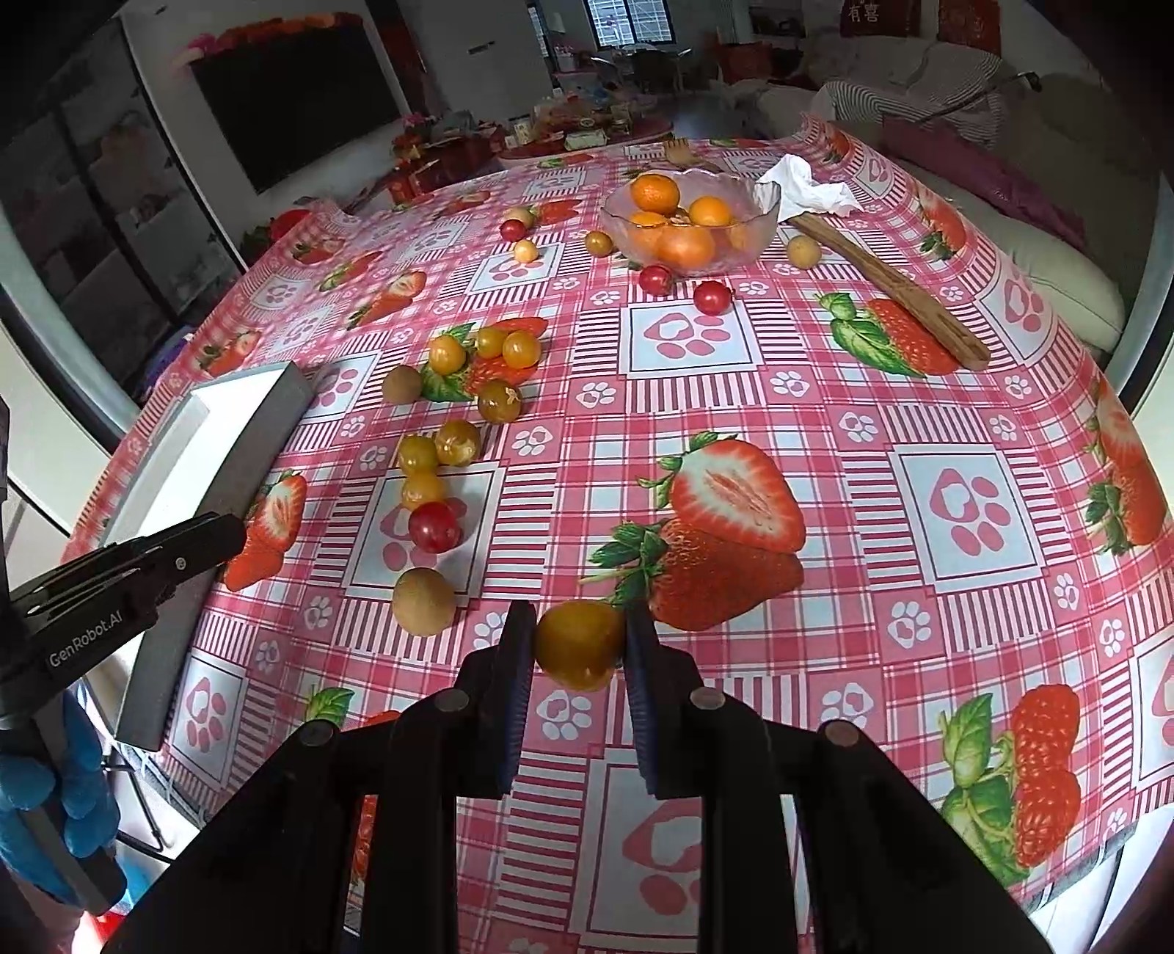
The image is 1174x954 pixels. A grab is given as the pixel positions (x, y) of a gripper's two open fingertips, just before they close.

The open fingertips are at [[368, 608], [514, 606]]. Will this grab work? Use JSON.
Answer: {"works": true}

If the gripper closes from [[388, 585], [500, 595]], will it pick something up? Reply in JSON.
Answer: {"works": true}

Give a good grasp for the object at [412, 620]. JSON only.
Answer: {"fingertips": [[400, 658], [468, 562]]}

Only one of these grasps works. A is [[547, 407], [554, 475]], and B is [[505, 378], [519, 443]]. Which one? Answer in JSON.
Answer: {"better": "B", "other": "misses"}

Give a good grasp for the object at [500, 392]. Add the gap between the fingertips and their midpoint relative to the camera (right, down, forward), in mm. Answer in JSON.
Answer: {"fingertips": [[463, 396], [555, 428]], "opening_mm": 65, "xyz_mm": [-35, -46, 223]}

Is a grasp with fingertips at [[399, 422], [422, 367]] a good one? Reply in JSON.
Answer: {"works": true}

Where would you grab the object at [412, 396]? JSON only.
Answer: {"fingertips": [[371, 393], [445, 396]]}

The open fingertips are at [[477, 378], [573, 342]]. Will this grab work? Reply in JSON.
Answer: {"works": true}

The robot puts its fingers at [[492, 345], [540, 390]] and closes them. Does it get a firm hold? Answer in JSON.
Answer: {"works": false, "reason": "blocked"}

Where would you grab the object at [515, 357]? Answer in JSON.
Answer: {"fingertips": [[496, 365], [553, 349]]}

